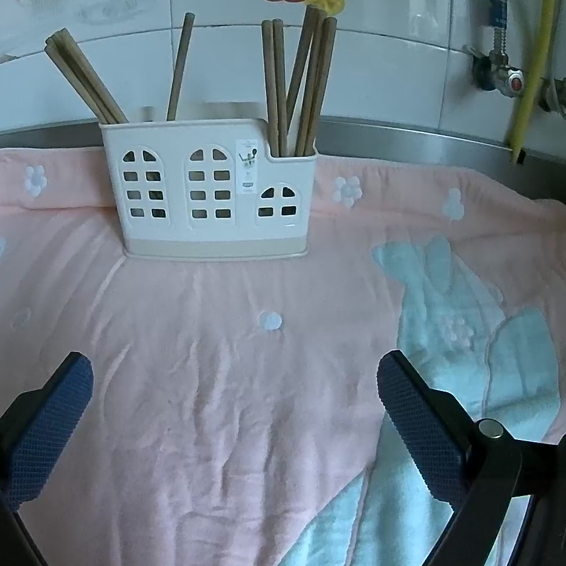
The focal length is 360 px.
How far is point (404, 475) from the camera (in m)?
0.168
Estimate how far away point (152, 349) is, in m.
0.269
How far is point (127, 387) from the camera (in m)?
0.240
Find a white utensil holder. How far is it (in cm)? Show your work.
Location: (199, 191)
Endpoints: (114, 192), (313, 187)
Apparent size = sqrt((313 - 114)^2 + (192 - 187)^2) = 199 px
Actual size: about 18.8 cm
Depth = focal length * actual size / apparent size = 360 * 18.8 / 199 = 34.0 cm
